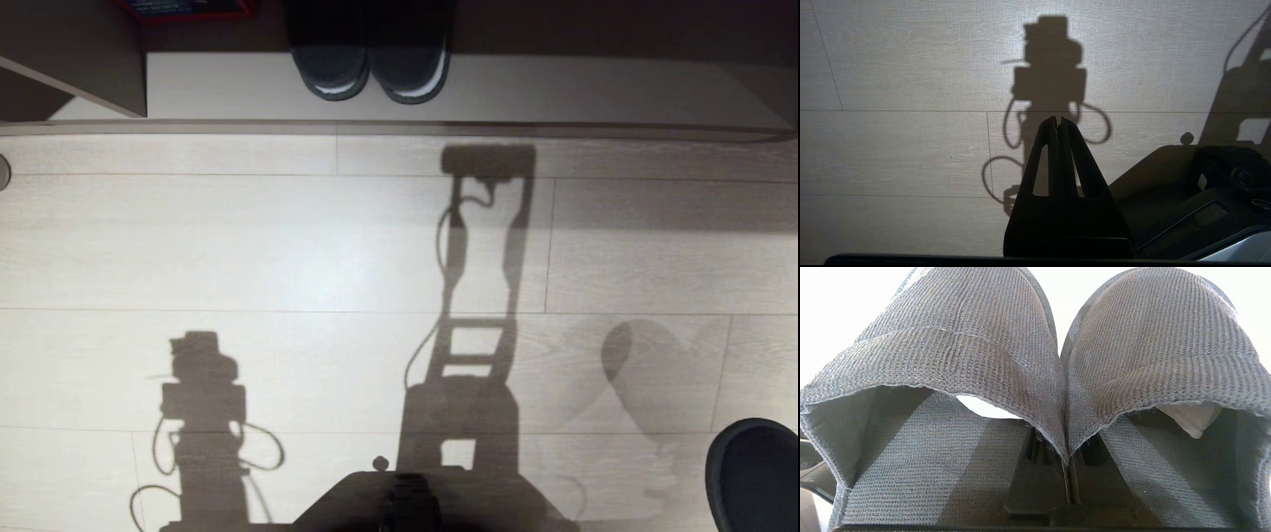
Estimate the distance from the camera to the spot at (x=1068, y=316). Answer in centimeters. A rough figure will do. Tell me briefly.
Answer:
39 cm, roughly.
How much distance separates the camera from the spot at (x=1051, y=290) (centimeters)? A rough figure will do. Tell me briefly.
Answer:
Roughly 38 cm from the viewpoint.
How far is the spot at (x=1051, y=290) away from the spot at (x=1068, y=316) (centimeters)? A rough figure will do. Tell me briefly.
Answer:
That's roughly 5 cm.
